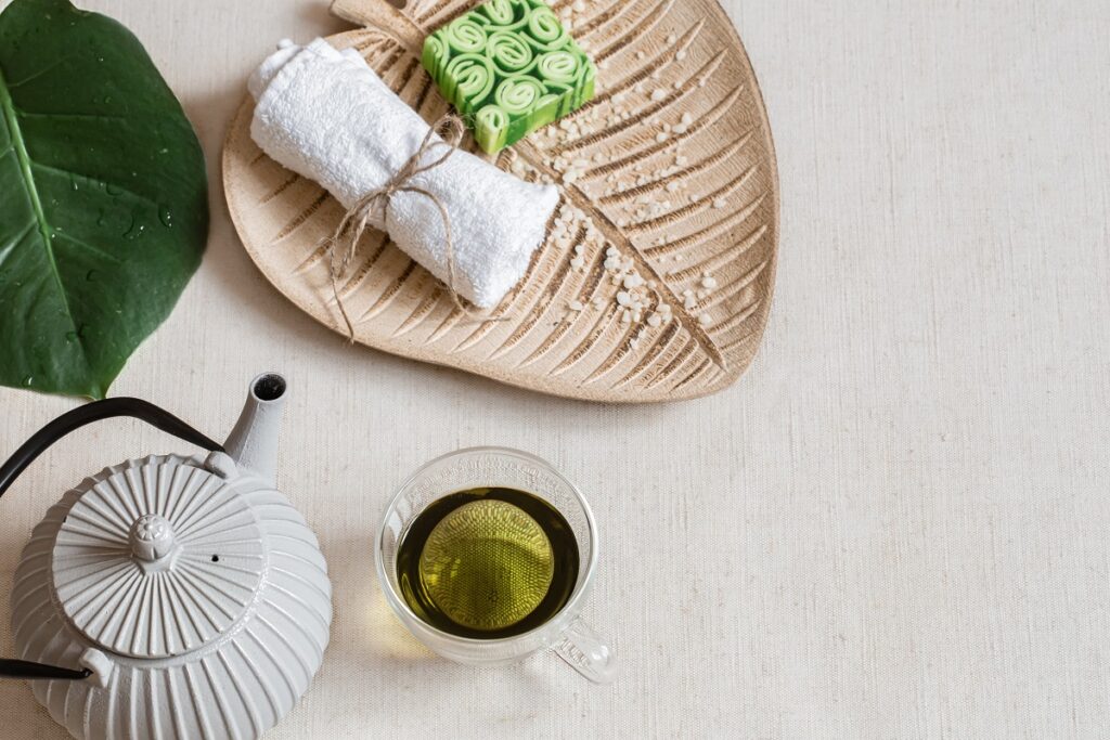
Input: How long is the rolled white towel seen at x=376, y=145, measured along its longest visible side?
Output: 6 inches
Input: I'd like the distance from the camera to the white teapot lid seen at x=157, y=558.
Output: 25 inches
Input: Test: the white teapot lid seen at x=157, y=558 width greater than 1 inch? Yes or no?
Output: yes
Input: The glass teacup seen at x=536, y=484 less wide than 2 inches? Yes or no?
Output: no
Input: Find the true width of the cup rim seen at x=499, y=640.
Output: 3 inches
